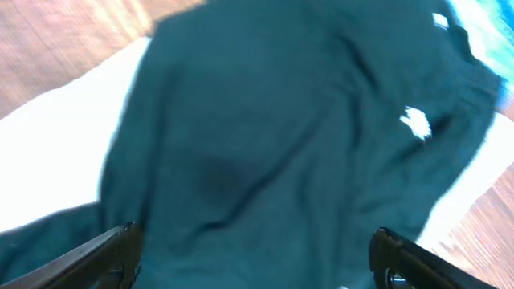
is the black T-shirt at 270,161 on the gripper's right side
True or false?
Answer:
True.
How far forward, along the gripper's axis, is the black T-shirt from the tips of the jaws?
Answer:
12.2 centimeters.
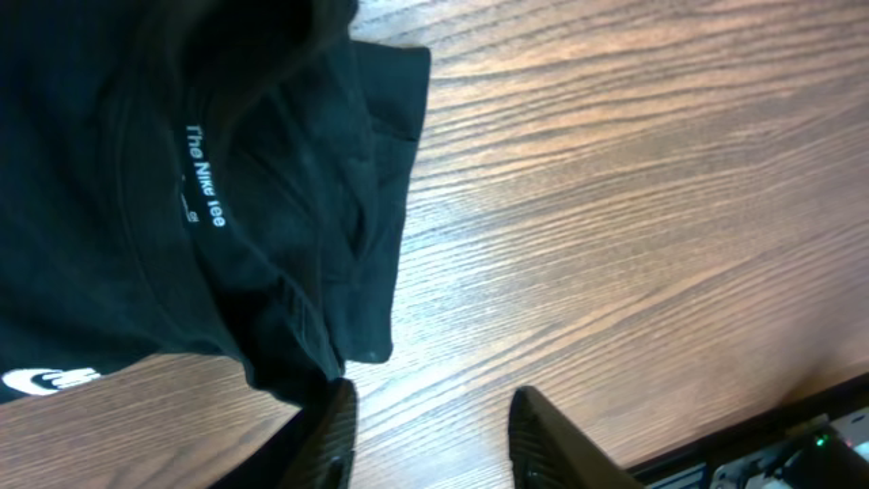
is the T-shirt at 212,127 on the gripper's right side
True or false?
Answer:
False.
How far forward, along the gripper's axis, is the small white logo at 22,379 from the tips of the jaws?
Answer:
5.7 centimeters.
